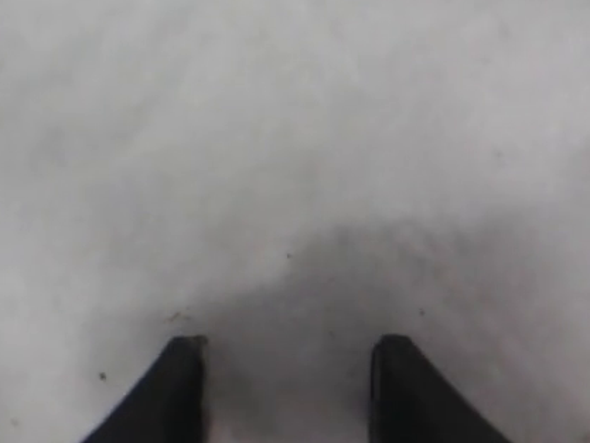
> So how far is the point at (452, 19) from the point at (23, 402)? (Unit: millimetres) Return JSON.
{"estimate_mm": 107}
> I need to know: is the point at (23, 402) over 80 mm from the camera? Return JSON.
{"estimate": true}
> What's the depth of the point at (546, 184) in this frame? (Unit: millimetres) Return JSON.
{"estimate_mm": 117}
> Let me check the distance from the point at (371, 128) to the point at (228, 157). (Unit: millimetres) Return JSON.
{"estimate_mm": 25}
